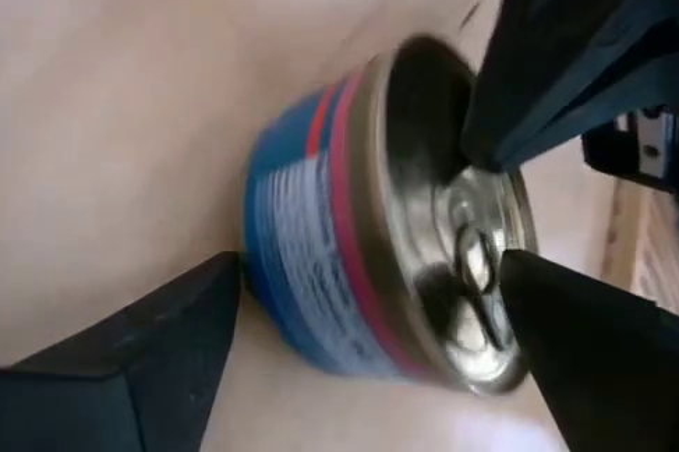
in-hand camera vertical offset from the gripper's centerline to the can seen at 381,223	2.2 cm up
